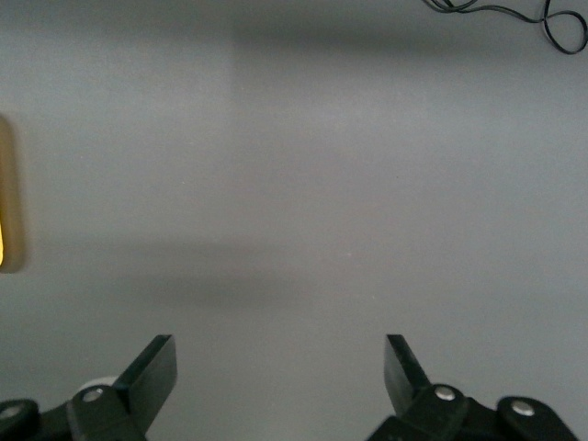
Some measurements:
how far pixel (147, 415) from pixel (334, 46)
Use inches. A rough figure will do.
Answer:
Looks like 21 inches.
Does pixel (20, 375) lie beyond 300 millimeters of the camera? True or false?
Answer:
True
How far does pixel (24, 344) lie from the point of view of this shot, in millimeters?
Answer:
Roughly 622 millimeters.
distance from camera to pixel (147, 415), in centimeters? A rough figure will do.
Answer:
The depth is 12 centimeters.
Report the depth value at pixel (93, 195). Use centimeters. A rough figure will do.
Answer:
Estimated at 57 centimeters.
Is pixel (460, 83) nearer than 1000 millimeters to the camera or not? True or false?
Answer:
True
